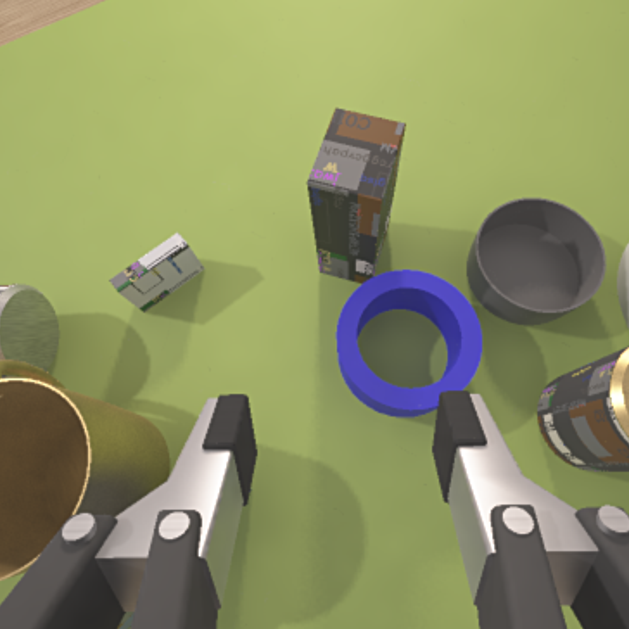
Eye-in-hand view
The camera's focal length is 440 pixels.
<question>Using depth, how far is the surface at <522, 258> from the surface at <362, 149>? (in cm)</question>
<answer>about 19.4 cm</answer>
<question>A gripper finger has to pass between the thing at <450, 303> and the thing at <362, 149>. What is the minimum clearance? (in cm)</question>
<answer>about 1.1 cm</answer>
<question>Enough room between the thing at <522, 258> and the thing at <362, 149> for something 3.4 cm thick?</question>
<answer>yes</answer>
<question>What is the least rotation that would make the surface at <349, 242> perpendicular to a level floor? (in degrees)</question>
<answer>about 0 degrees</answer>
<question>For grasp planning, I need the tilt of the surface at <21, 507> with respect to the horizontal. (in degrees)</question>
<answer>about 87 degrees</answer>
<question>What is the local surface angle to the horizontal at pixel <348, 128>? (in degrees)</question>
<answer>about 0 degrees</answer>
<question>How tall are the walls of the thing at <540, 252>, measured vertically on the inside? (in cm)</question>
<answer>about 3.6 cm</answer>
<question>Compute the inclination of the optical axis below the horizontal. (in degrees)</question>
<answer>about 70 degrees</answer>
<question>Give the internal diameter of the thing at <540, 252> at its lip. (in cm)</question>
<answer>about 9.8 cm</answer>
